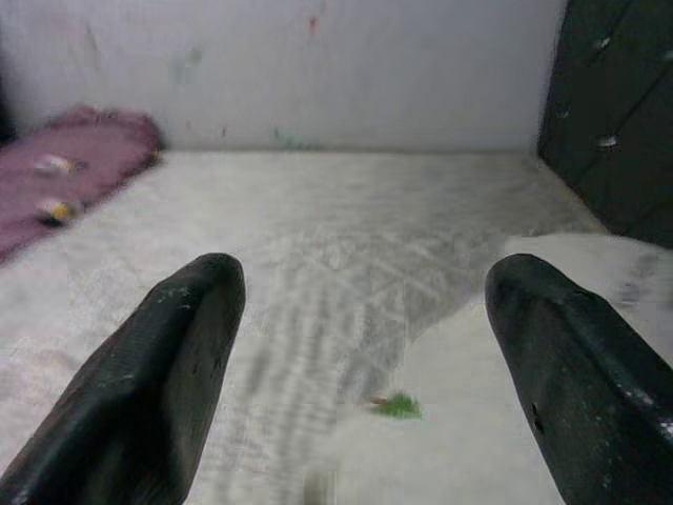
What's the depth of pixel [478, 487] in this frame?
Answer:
302 mm from the camera.
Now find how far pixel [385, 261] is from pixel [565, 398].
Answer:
That's roughly 750 mm.
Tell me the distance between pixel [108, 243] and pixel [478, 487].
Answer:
About 871 mm.
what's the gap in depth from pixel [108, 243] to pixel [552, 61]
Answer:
Approximately 271 mm.
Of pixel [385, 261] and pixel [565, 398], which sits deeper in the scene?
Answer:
The farther one is pixel [385, 261].
